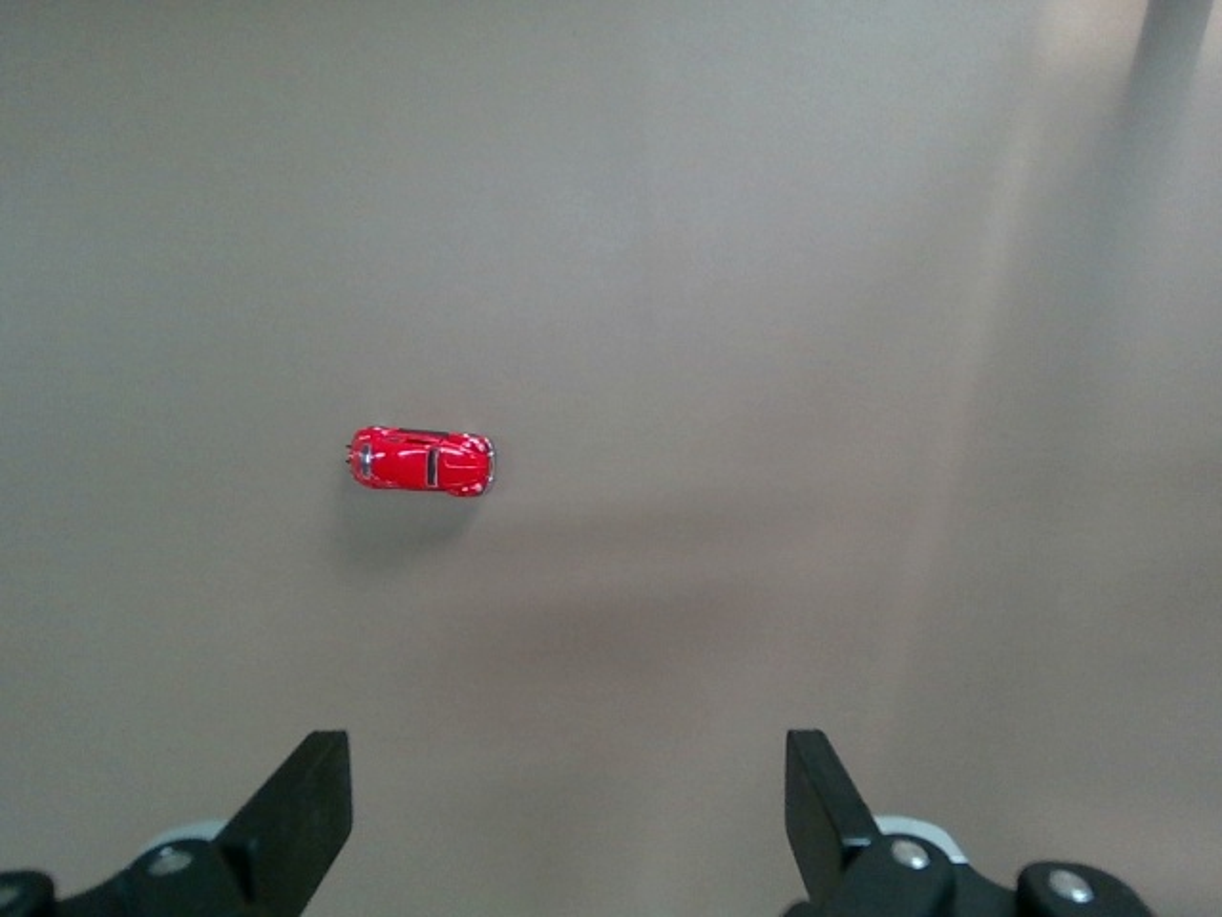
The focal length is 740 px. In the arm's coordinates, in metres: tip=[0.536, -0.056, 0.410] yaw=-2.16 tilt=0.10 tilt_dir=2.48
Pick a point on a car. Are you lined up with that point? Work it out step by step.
Car: at (388, 457)
Where the gripper would land: (607, 447)
Gap right in the picture ≈ -0.158 m
Gap up in the picture ≈ 0.002 m
Picture right, in the arm's axes = (cos(yaw), sin(yaw)) = (cos(-2.16), sin(-2.16)) = (-0.556, -0.831)
Picture up, in the arm's axes = (-sin(yaw), cos(yaw)) = (0.831, -0.556)
Move = gap right * picture right + gap up * picture up = -0.158 * (-0.556, -0.831) + 0.002 * (0.831, -0.556) = (0.090, 0.130) m
Target = tip + move = (0.536, -0.056) + (0.090, 0.130) = (0.626, 0.074) m
Length of the move = sqrt(0.090^2 + 0.130^2) = 0.158 m
Lined up (within 0.02 m)? 0.158 >= 0.02, so no
